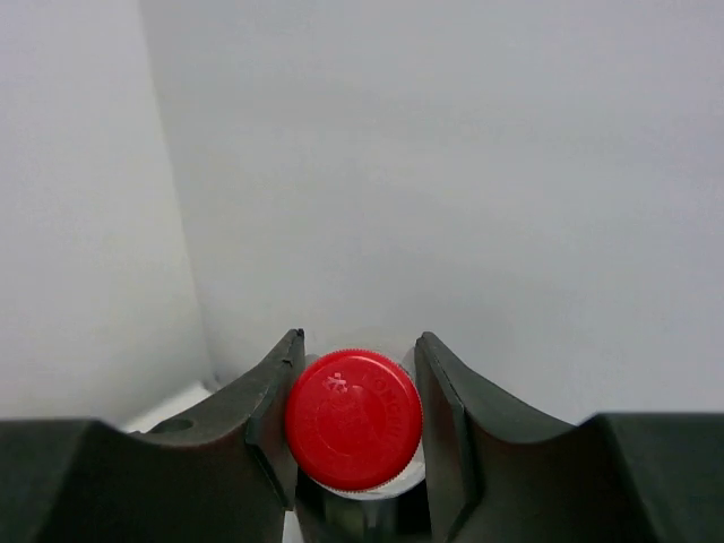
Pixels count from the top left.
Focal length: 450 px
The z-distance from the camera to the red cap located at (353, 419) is 10.5 cm.
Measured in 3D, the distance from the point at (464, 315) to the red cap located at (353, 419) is 44.5 cm.
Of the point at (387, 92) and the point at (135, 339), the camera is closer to the point at (387, 92).
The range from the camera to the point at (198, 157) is 80.5 cm.
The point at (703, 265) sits 36.1 cm from the camera.
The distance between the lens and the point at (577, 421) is 47.9 cm.
